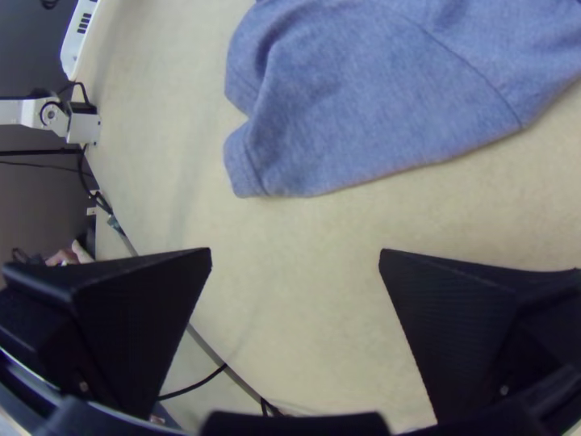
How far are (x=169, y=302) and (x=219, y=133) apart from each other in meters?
0.178

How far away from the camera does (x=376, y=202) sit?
0.542 feet

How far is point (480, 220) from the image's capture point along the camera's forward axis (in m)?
0.133

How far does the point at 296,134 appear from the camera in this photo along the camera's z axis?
183 mm

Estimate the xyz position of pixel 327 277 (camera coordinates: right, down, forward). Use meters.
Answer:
(0.026, 0.042, 0.192)

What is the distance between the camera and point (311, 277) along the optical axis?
0.200 m

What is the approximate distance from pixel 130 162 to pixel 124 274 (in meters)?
0.327

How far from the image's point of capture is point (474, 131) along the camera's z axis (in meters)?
0.125

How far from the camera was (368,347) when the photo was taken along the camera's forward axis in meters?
0.184

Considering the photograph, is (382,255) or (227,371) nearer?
(382,255)

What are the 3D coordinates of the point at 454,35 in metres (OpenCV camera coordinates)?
(0.099, -0.106, 0.116)

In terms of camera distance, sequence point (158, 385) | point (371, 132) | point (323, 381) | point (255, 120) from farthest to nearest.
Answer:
point (323, 381) → point (255, 120) → point (371, 132) → point (158, 385)

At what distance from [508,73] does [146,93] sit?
361 mm

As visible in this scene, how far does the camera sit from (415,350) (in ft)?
0.263

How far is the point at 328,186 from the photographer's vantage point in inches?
7.05

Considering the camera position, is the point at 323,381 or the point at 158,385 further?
the point at 323,381

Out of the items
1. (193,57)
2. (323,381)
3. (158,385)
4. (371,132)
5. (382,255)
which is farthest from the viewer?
(193,57)

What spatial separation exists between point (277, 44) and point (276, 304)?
0.205 metres

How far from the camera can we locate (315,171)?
0.599 ft

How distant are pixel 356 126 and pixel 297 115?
1.64 inches

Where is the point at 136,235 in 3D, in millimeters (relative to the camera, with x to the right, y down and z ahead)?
(-208, 29, 336)

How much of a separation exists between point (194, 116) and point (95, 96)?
1.129ft
